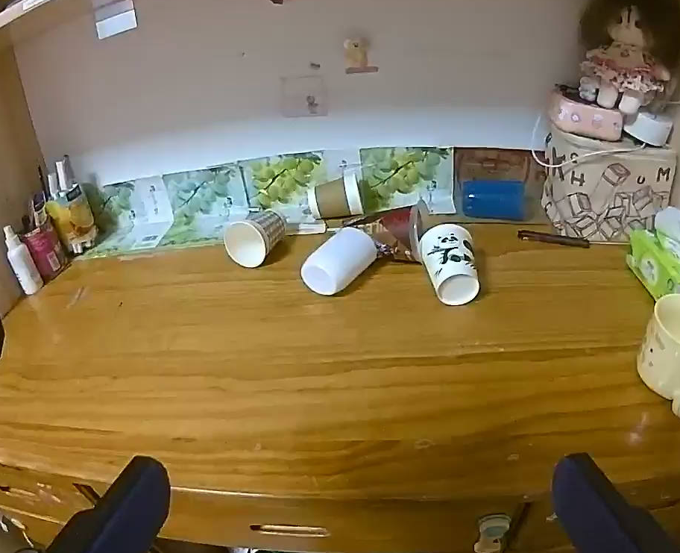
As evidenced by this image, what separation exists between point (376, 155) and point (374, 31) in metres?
0.207

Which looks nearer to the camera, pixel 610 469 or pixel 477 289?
pixel 610 469

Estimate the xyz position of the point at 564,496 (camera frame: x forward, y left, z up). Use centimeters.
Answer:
(9.2, -5.4, -5.2)

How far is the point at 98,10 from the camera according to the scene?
23.85 inches

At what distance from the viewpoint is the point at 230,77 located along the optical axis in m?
0.680

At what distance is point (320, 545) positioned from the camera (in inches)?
17.15

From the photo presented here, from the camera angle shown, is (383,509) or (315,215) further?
(315,215)

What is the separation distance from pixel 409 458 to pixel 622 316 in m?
0.331

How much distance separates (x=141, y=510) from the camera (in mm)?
86

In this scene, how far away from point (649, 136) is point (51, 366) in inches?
35.64

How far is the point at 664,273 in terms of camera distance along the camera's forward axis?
468 millimetres

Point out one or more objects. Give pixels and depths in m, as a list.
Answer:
- doll (625, 67): 0.505 m
- brown paper cup (337, 195): 0.718 m
- tissue pack (672, 262): 0.465 m
- plain white cup (337, 262): 0.561 m
- panda cup (452, 262): 0.521 m
- patterned paper cup (254, 239): 0.641 m

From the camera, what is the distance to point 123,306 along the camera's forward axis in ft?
2.035

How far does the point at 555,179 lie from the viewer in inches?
25.01

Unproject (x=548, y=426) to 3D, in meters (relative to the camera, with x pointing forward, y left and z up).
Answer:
(0.380, -0.194, -0.137)

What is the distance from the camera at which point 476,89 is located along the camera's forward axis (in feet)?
2.160

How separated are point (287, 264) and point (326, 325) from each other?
0.154m

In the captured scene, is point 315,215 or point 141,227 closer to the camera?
point 315,215
